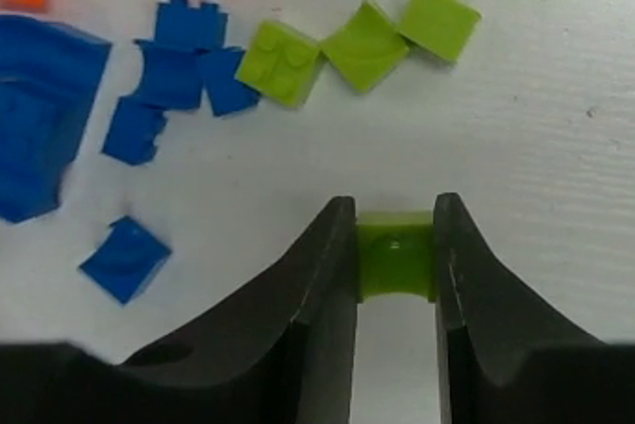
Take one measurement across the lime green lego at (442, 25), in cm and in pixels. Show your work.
Physical size ≈ 1.5 cm
Edges: (408, 7), (466, 39)
Size in pixels = √((466 - 408)² + (39 - 7)²) = 66 px
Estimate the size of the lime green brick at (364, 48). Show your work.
Physical size ≈ 1.8 cm
Edges: (339, 73), (392, 22)
Size in pixels = √((392 - 339)² + (73 - 22)²) = 74 px
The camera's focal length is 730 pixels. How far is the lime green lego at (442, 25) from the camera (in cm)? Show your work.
Depth = focal length · physical size / size in pixels = 730 · 1.5 / 66 = 16.6 cm
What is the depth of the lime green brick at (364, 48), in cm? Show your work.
Depth = focal length · physical size / size in pixels = 730 · 1.8 / 74 = 17.8 cm
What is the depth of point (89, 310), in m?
0.198
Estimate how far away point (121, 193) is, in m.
0.193
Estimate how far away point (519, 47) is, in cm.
18.0
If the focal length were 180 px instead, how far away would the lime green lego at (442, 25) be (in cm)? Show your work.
Depth = focal length · physical size / size in pixels = 180 · 1.5 / 66 = 4.1 cm
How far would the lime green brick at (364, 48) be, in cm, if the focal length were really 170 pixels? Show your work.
Depth = focal length · physical size / size in pixels = 170 · 1.8 / 74 = 4.1 cm
